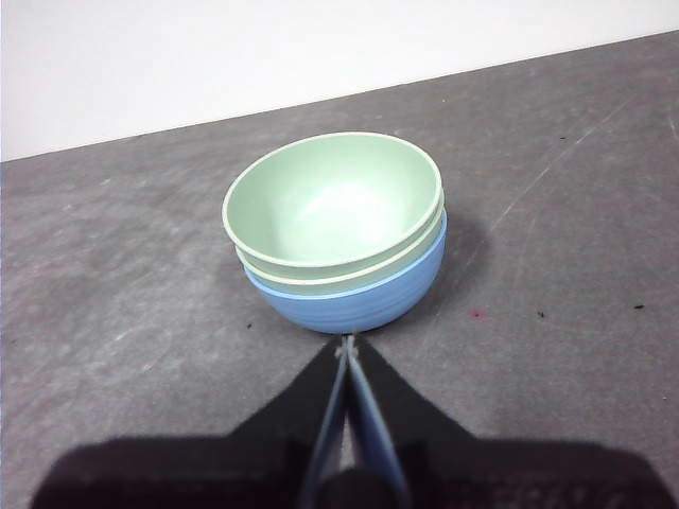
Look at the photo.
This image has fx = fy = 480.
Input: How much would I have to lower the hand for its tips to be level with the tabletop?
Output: The tool tip's height over the tabletop is 12.7 cm.
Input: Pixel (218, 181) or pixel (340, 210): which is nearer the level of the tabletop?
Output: The one that's lower is pixel (218, 181).
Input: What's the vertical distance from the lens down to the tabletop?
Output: The camera is 22.0 cm above the tabletop.
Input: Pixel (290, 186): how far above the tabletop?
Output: Measured up from the tabletop, pixel (290, 186) is at 6.7 cm.
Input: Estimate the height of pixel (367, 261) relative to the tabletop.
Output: Pixel (367, 261) is 7.3 cm above the tabletop.
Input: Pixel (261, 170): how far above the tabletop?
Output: Measured up from the tabletop, pixel (261, 170) is at 9.1 cm.
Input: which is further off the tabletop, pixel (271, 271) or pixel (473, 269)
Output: The one that's higher is pixel (271, 271).
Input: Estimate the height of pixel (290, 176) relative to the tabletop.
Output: Pixel (290, 176) is 7.6 cm above the tabletop.
